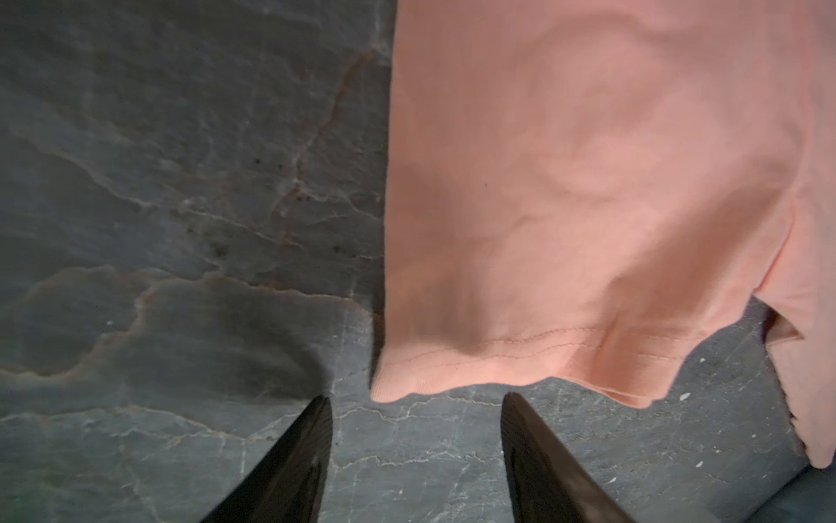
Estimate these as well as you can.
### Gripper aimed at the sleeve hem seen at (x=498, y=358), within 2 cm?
No

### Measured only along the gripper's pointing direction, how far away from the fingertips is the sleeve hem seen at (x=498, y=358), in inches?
Roughly 0.8 in

